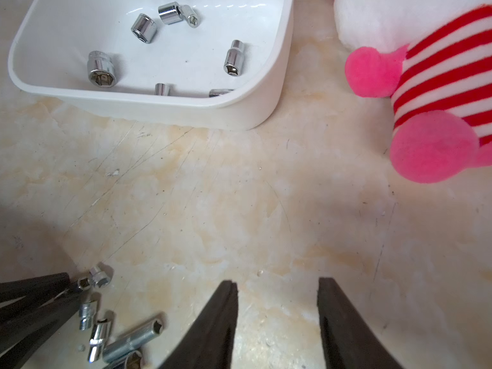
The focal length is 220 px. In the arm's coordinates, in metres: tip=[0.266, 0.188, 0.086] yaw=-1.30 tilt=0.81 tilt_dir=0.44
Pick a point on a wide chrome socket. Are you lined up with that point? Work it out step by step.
Wide chrome socket: pixel (143, 27)
Spot straight below the gripper: (292, 277)
Error right in the picture ≈ -0.161 m
Error up in the picture ≈ 0.239 m
Picture right, in the arm's axes = (cos(yaw), sin(yaw)) = (cos(-1.30), sin(-1.30)) = (0.267, -0.964)
Picture up, in the arm's axes = (-sin(yaw), cos(yaw)) = (0.964, 0.267)
Move = error right · picture right + error up · picture up = -0.161 · (0.267, -0.964) + 0.239 · (0.964, 0.267) = (0.187, 0.219) m
Goal = tip + move = (0.266, 0.188) + (0.187, 0.219) = (0.453, 0.407) m
Distance to move = √(0.187² + 0.219²) = 0.288 m
Lined up (within 0.02 m)? 0.288 ≥ 0.02, so no
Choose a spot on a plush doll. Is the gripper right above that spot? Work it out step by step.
Plush doll: pixel (446, 52)
Spot straight below the gripper: (292, 277)
Error right in the picture ≈ 0.098 m
Error up in the picture ≈ 0.120 m
Picture right, in the arm's axes = (cos(yaw), sin(yaw)) = (cos(-1.30), sin(-1.30)) = (0.267, -0.964)
Picture up, in the arm's axes = (-sin(yaw), cos(yaw)) = (0.964, 0.267)
Move = error right · picture right + error up · picture up = 0.098 · (0.267, -0.964) + 0.120 · (0.964, 0.267) = (0.142, -0.062) m
Goal = tip + move = (0.266, 0.188) + (0.142, -0.062) = (0.408, 0.126) m
Distance to move = √(0.142² + (-0.062)²) = 0.155 m
Lined up (within 0.02 m)? 0.155 ≥ 0.02, so no
